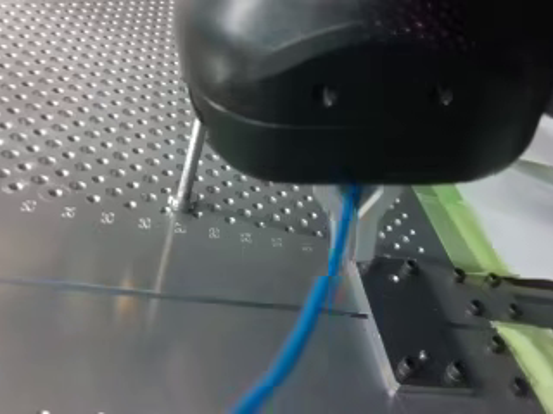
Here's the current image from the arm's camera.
Q1. Has point (25, 57) got more than 90 cm of space between it and the camera?
a. No
b. Yes
A1. a

Q2. Let me know how far beyond the upright post at (190, 169) point (521, 259) sits along the viewing direction.
a. 8.8 cm
b. 15.9 cm
A2. a

Q3. From the camera, how far is point (305, 219)?
a. 65.7 cm
b. 35.9 cm
c. 19.6 cm
A3. b

Q4. How far off is point (76, 318) from whoever took this picture?
a. 24.4 cm
b. 48.0 cm
c. 94.2 cm
d. 12.4 cm
A4. a

Q5. How far is point (548, 202) beyond point (242, 219) as seen from the camera?
a. 17.3 cm
b. 12.0 cm
A5. a

Q6. Please determine how far apart point (242, 219) and the upright post at (190, 169) are.
a. 4.7 cm
b. 2.7 cm
c. 8.4 cm
d. 1.5 cm
A6. a

Q7. is the camera less than 15 cm away from point (465, 351)
a. Yes
b. No
A7. b

